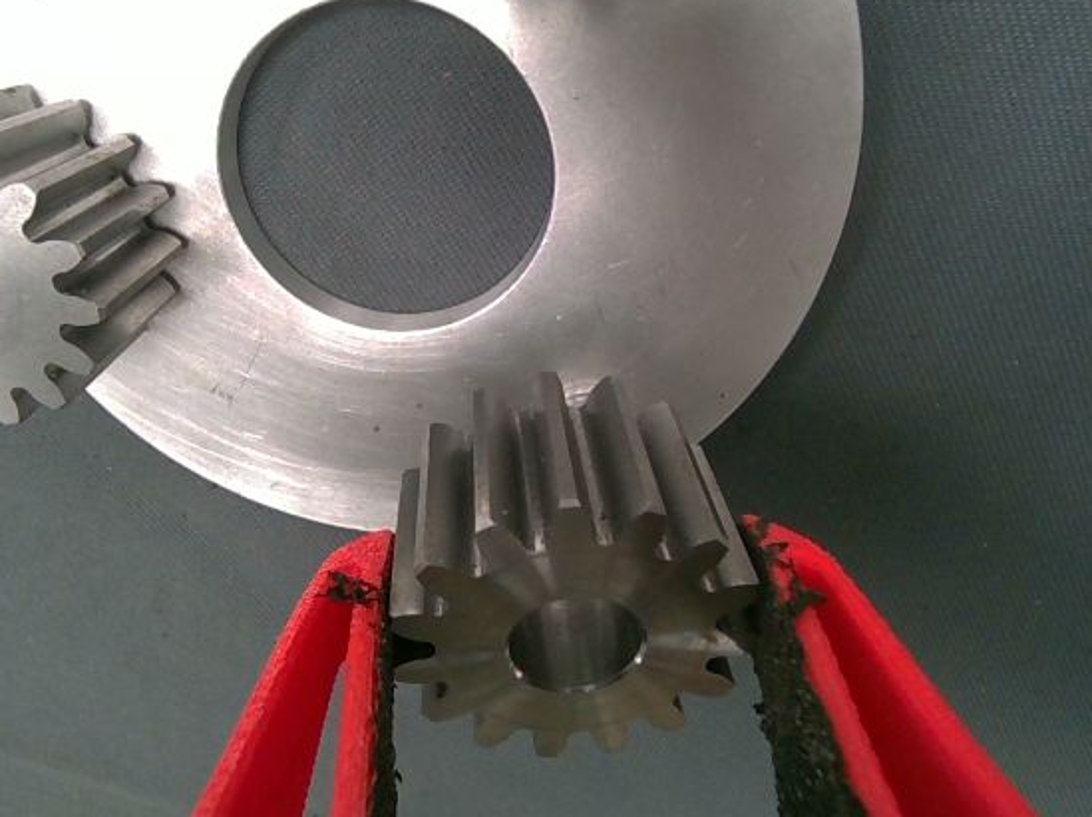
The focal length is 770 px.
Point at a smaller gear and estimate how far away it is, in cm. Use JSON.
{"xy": [12, 257], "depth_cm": 9.3}
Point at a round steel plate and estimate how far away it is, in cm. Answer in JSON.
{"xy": [689, 66], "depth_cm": 10.5}
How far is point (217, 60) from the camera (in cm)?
10.7
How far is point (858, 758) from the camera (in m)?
0.063
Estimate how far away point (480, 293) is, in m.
0.128
